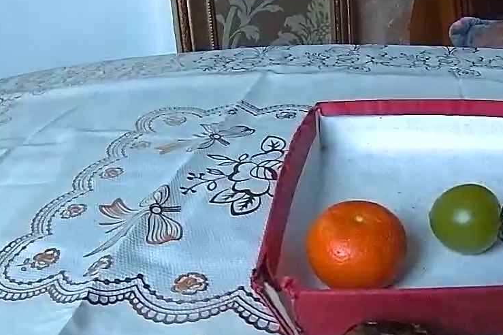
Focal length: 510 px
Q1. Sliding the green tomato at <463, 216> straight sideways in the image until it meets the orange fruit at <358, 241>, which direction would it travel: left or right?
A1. left

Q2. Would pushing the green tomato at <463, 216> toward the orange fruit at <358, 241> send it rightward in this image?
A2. no

